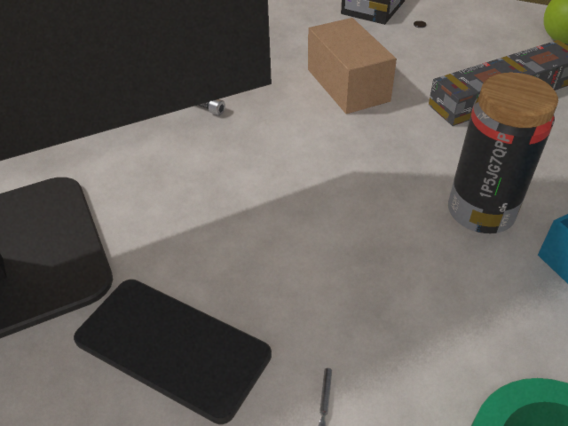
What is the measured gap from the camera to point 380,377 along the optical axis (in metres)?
0.441

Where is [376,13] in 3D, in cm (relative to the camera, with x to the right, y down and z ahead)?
(13.3, -28.6, 81.8)

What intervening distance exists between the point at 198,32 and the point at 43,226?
0.238m

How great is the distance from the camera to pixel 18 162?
0.626 meters

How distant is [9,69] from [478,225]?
0.410 m

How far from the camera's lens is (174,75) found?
47.8cm

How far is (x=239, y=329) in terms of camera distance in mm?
466

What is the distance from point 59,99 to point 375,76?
35.3 centimetres

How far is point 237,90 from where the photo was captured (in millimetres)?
515

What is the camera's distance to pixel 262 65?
50.9cm

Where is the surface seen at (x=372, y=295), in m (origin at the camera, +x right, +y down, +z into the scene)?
(0.077, 0.072, 0.494)

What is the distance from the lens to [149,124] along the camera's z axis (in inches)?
26.33

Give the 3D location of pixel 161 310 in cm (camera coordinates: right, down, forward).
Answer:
(-10.2, 8.1, 47.9)

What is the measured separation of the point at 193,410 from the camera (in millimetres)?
423

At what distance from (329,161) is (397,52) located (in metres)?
0.244

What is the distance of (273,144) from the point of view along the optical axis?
2.100ft

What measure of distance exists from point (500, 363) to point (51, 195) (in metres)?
0.441
